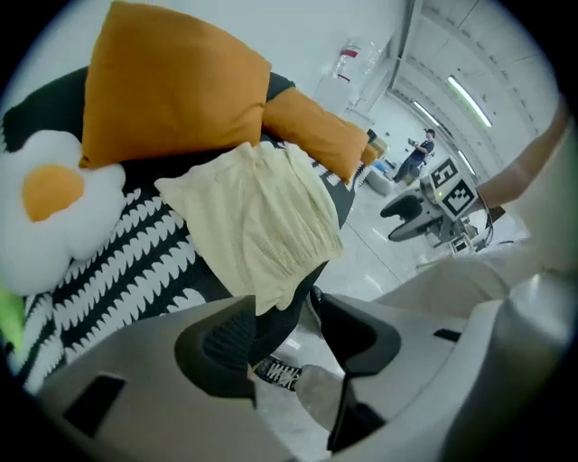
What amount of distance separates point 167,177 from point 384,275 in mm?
1436

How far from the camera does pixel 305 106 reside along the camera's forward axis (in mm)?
517

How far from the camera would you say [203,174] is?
0.288 metres

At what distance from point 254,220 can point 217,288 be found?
0.471ft

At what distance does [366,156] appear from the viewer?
2.261ft

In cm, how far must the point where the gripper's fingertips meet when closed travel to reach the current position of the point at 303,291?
17.7

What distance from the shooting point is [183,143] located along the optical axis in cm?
26.0

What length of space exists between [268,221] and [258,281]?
0.121 metres

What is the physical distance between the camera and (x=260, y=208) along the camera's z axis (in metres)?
0.289

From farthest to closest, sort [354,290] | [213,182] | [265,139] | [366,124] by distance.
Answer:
[366,124] > [354,290] > [265,139] > [213,182]

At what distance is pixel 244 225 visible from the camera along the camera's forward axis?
0.850 feet

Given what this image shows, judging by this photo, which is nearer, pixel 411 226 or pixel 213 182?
pixel 411 226

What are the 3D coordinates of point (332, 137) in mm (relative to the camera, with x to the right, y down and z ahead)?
(193, -407, 524)

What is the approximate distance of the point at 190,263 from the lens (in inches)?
7.55

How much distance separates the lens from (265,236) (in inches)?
10.33

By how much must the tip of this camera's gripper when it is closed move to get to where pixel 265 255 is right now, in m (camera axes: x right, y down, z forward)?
(-0.051, -0.004, 0.136)

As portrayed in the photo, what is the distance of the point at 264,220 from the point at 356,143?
0.623 m

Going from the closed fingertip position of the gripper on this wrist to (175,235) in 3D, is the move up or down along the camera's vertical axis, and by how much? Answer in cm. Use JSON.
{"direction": "up", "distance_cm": 4.2}

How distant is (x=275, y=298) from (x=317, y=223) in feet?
0.659

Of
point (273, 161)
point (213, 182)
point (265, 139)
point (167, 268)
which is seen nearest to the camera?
point (167, 268)

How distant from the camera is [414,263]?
1.300 meters

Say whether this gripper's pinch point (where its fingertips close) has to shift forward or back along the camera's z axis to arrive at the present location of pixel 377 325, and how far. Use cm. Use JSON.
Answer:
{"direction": "back", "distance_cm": 6.5}

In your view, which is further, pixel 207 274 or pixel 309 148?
pixel 309 148

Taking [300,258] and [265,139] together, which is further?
[265,139]

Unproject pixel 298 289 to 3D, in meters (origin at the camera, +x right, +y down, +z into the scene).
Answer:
(0.018, 0.121, 0.260)

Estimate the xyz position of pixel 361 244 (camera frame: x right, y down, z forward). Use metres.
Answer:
(0.637, 0.141, 1.114)

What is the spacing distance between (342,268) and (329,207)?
670 mm
